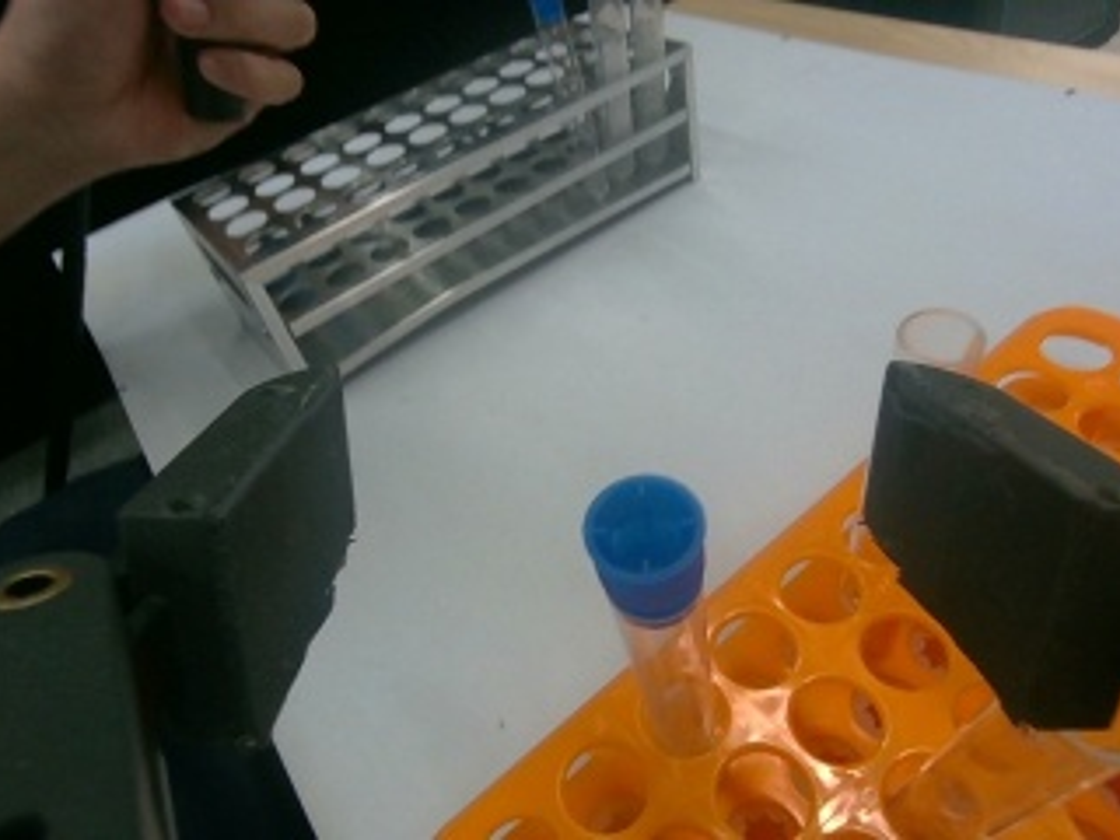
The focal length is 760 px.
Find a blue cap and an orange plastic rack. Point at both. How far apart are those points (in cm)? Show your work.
Blue cap: pixel (645, 516), depth ≈ 10.6 cm
Orange plastic rack: pixel (852, 687), depth ≈ 16.3 cm
Difference across the image ≈ 6.8 cm
Depth difference = 16.3 - 10.6 = 5.7 cm
Total distance = sqrt(difference across the image^2 + depth difference^2) = sqrt(6.8^2 + 5.7^2) = 8.9 cm
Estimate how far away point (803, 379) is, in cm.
29.8
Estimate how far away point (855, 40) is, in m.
0.57
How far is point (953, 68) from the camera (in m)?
0.46
